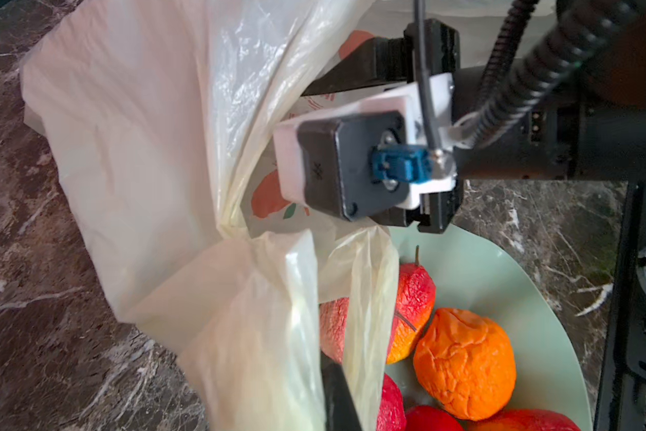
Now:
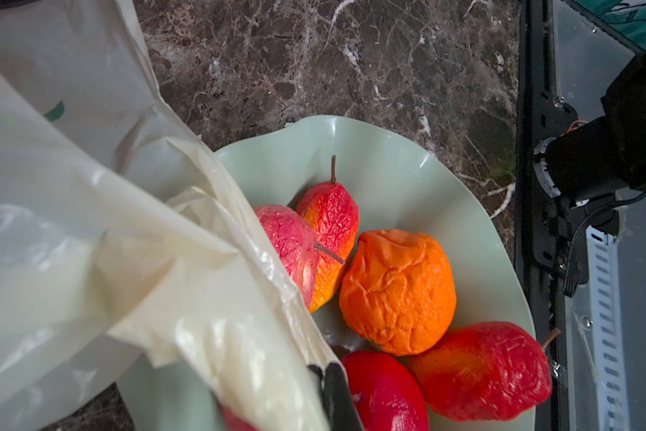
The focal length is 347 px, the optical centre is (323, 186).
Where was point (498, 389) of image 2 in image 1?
out of view
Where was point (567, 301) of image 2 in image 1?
out of view
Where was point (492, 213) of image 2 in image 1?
[579, 310]
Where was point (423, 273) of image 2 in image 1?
[482, 352]
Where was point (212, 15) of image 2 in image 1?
hidden
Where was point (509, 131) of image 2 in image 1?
[610, 230]
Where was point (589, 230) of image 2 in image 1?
out of view
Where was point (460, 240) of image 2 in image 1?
[527, 332]
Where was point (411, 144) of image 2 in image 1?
[487, 241]
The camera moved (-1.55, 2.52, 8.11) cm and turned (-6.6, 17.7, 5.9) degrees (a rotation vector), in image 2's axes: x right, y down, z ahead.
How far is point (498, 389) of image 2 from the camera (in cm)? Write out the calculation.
In image 1: out of view, so can't triangulate
Depth by eye ≈ 17.3 cm
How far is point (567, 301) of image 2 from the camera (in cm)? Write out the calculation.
In image 1: out of view, so can't triangulate
Depth by eye ≈ 31.5 cm
